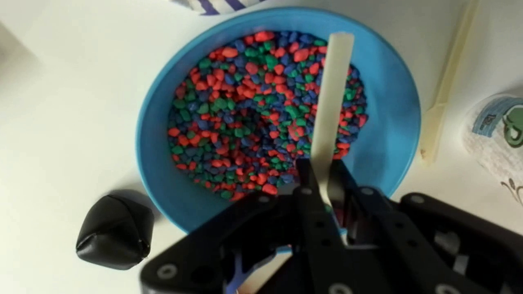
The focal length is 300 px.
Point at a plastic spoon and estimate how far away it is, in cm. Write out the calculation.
Pixel: (330, 106)
Opposite edges: (316, 116), (339, 119)
Apparent size = sqrt((339 - 316)^2 + (119 - 116)^2) = 23 px
True size ≈ 1.2 cm
Distance = focal length * true size / apparent size = 300 * 1.2 / 23 = 15.7 cm
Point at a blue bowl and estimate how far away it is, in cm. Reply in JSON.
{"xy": [387, 106], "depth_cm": 19.8}
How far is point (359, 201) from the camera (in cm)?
12.1
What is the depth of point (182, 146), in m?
0.201
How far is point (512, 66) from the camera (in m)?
0.247
